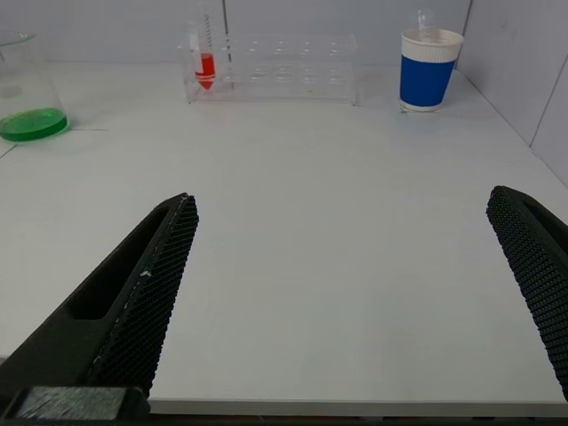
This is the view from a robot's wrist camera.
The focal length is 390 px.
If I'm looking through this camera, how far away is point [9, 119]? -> 44.8 centimeters
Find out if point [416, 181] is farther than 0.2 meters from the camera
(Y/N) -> Y
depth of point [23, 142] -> 46.7 centimeters
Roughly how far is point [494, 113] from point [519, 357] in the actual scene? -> 39.1 centimeters
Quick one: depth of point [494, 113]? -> 51.0 centimeters
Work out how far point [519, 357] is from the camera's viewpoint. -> 22.7 centimeters
